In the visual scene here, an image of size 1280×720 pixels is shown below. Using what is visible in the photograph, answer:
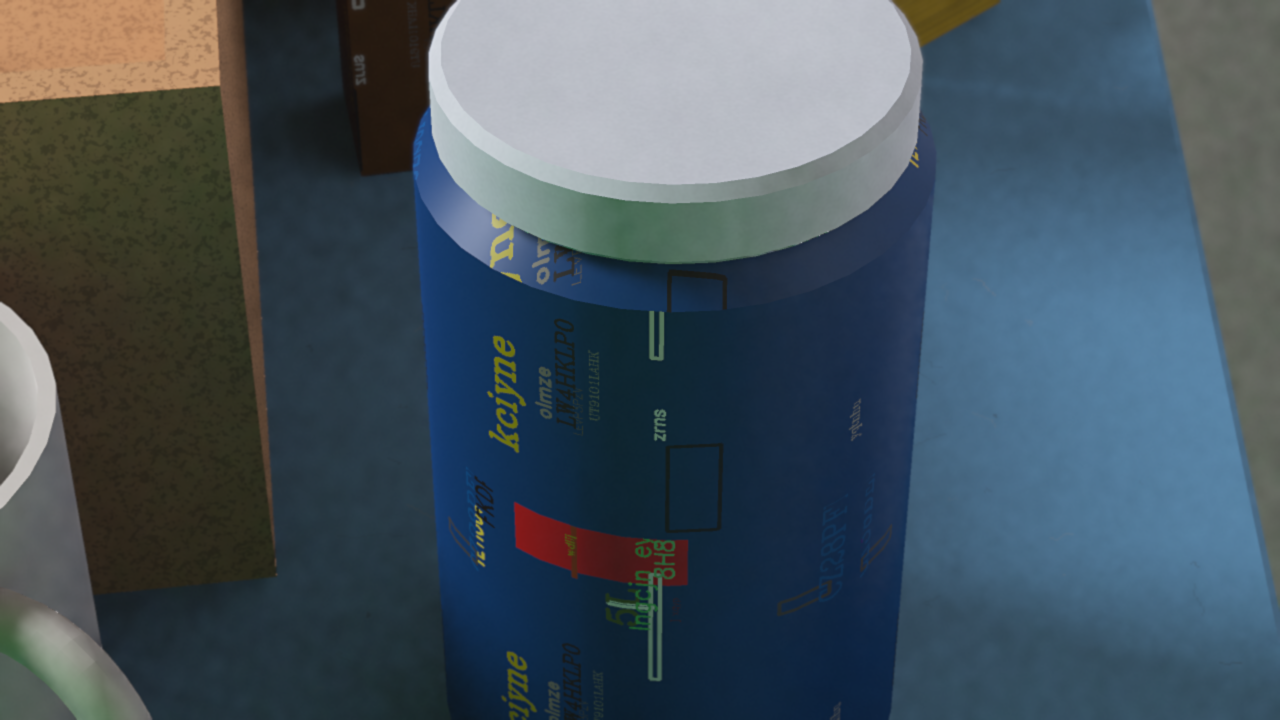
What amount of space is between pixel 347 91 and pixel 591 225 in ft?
0.901

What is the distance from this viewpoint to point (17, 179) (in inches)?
19.48

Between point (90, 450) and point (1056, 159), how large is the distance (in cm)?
26.0

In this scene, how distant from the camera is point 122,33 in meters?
0.715

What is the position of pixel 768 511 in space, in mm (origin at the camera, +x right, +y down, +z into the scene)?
(21, 25, 452)

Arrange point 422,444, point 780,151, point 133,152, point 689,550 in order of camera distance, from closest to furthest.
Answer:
point 780,151 → point 689,550 → point 133,152 → point 422,444

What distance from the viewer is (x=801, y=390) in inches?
17.26

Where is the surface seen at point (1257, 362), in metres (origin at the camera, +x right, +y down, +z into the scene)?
(0.193, 0.001, 0.865)

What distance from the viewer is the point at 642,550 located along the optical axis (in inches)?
17.89

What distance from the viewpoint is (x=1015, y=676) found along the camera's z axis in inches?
21.39

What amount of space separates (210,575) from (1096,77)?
0.274 m

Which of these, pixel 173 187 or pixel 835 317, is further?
pixel 173 187

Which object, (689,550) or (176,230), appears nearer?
(689,550)

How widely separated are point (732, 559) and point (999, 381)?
171 mm

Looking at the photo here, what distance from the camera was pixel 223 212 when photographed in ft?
1.659

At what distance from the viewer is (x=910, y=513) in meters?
0.579

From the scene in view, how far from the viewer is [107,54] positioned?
708 mm
